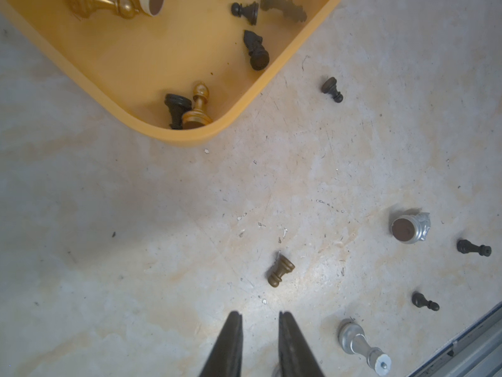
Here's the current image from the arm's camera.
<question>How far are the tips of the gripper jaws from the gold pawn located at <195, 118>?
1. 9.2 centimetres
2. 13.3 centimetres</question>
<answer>2</answer>
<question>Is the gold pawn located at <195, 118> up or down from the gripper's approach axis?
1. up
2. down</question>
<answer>1</answer>
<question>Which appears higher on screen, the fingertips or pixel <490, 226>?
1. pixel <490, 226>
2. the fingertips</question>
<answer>1</answer>
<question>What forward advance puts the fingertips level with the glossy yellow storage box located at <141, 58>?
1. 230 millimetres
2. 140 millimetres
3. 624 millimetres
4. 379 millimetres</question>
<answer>2</answer>
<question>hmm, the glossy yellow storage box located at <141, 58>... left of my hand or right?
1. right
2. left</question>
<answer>2</answer>
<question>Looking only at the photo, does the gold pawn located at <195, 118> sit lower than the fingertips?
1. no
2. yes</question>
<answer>1</answer>
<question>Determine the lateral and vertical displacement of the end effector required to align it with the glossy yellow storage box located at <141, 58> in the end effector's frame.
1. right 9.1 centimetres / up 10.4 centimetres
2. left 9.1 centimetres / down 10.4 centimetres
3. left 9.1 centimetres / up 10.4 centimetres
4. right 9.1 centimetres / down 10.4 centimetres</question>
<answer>3</answer>
